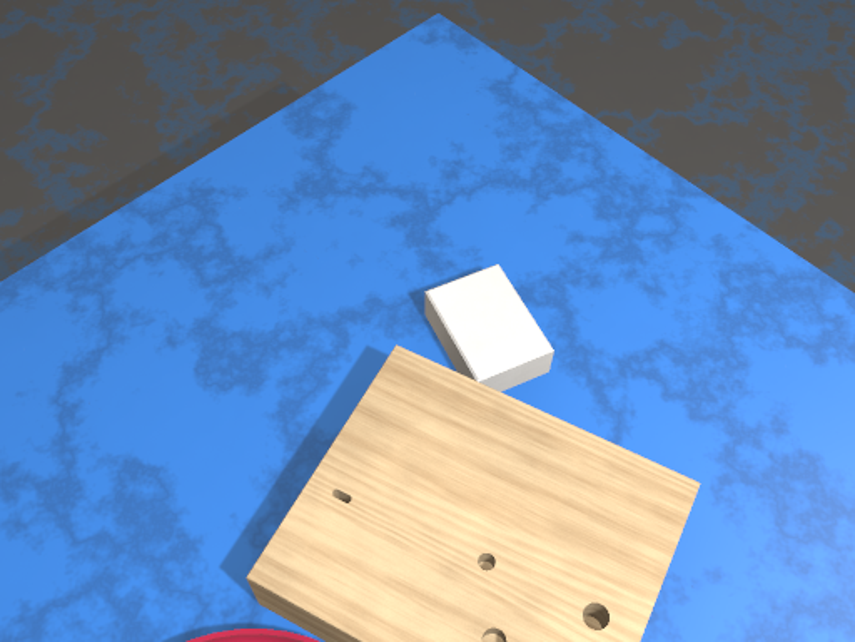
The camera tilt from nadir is 34°.
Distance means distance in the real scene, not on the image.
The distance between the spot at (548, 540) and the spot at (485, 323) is 6 inches.
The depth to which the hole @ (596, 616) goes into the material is 1 inch.
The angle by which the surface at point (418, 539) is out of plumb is 90°.
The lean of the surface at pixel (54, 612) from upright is 90°.
